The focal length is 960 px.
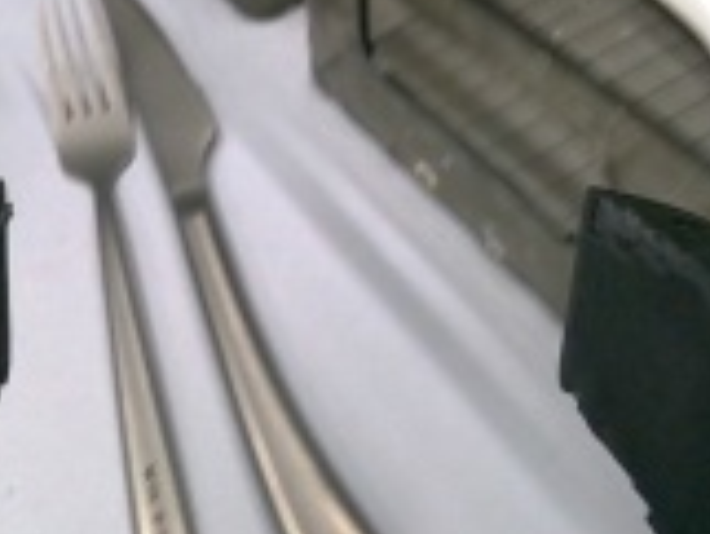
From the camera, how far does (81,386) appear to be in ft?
0.767

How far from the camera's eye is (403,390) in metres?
0.234

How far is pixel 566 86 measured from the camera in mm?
193

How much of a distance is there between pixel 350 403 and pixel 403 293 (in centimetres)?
3.4

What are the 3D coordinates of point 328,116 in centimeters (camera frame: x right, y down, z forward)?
(-0.9, -4.5, 28.7)

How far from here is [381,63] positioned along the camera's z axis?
0.835ft

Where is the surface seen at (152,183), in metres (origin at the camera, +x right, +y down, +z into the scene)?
(-0.059, -0.024, 0.273)

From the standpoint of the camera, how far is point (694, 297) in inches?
3.30

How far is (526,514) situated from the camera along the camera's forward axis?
216 millimetres

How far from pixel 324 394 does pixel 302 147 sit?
0.264 feet

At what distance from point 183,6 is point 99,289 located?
0.118 meters

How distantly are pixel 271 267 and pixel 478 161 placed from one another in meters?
0.060

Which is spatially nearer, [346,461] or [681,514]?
[681,514]

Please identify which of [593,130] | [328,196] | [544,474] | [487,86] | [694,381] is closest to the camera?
[694,381]

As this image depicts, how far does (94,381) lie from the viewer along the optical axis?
235mm

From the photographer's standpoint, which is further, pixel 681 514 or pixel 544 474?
pixel 544 474

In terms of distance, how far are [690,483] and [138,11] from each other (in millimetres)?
270

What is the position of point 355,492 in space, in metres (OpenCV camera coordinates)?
(-0.001, 0.049, 0.218)

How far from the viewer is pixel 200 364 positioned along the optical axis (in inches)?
9.36

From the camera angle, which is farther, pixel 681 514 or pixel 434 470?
pixel 434 470

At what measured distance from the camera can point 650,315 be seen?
0.297 feet

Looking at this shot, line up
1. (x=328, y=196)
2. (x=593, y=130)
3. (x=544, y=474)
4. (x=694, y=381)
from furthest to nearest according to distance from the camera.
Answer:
1. (x=328, y=196)
2. (x=544, y=474)
3. (x=593, y=130)
4. (x=694, y=381)

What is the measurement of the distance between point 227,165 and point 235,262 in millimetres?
36
